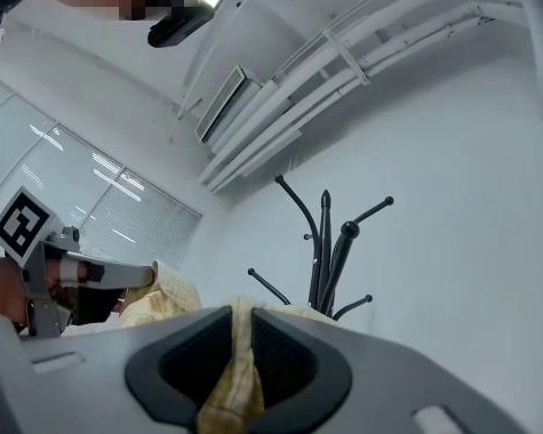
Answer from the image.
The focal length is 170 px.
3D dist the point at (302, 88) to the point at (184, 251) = 1.87 meters
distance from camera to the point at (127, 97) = 1.54 meters
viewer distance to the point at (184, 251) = 1.65 meters
